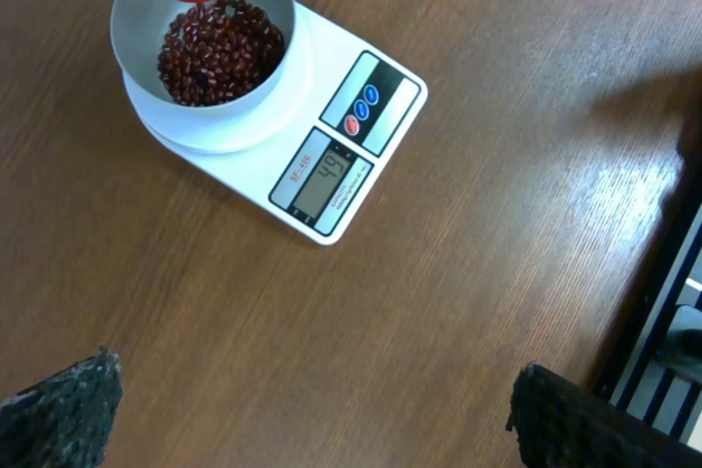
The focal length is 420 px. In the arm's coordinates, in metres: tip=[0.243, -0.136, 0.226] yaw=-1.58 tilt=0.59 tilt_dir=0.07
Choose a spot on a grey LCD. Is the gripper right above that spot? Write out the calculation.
Grey LCD: at (323, 176)
Where the gripper would land: (337, 317)
Offset right in the picture ≈ -0.011 m
Offset up in the picture ≈ 0.108 m
Picture right, in the arm's axes = (cos(yaw), sin(yaw)) = (cos(-1.58), sin(-1.58)) = (-0.009, -1.000)
Picture up, in the arm's axes = (-sin(yaw), cos(yaw)) = (1.000, -0.009)
Move = offset right × picture right + offset up × picture up = -0.011 × (-0.009, -1.000) + 0.108 × (1.000, -0.009) = (0.108, 0.010) m
Target = tip + move = (0.243, -0.136) + (0.108, 0.010) = (0.351, -0.126) m
Distance to move = √(0.108² + 0.010²) = 0.108 m
Lined up (within 0.02 m)? 0.108 ≥ 0.02, so no
